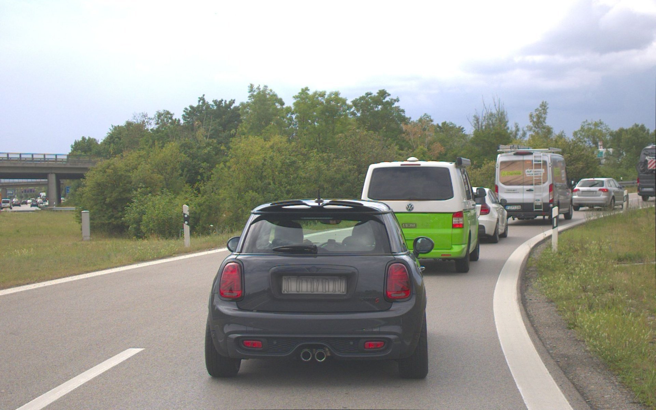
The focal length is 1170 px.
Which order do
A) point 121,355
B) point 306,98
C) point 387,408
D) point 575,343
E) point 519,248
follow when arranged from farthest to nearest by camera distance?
point 306,98, point 519,248, point 575,343, point 121,355, point 387,408

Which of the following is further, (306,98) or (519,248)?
(306,98)

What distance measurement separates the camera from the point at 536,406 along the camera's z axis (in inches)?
324

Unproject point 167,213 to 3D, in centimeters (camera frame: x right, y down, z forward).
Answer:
(-633, 51, 4679)

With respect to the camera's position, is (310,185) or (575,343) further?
(310,185)

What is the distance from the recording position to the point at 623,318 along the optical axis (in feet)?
41.4

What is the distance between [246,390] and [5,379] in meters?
2.02

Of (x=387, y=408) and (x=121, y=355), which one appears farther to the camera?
(x=121, y=355)

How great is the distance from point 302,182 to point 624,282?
35445mm

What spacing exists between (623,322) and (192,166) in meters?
58.3

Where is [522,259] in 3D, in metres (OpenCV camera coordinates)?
(3.99, 1.19, 23.74)

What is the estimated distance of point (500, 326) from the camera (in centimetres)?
1283

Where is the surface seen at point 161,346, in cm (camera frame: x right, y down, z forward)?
(-158, 139, 1124)

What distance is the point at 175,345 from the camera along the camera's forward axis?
1133 centimetres

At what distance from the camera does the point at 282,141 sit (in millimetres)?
59336

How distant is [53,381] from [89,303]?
6.17 meters

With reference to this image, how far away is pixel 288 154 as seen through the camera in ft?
178

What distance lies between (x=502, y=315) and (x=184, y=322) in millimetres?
3739

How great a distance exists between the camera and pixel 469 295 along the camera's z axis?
16405 millimetres

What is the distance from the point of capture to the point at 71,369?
9862 millimetres

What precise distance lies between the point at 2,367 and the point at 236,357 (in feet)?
8.10

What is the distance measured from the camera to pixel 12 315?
1384 cm

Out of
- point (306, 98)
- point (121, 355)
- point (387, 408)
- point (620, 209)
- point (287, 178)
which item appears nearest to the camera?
point (387, 408)
